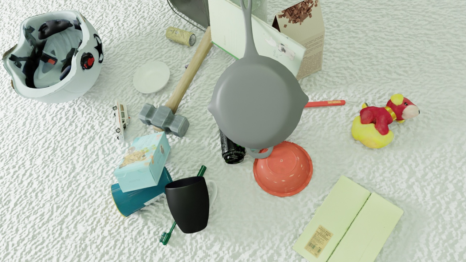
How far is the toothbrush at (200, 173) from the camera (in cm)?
73.3
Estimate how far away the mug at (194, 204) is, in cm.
69.6
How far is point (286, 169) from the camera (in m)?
0.692
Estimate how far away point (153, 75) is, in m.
0.888
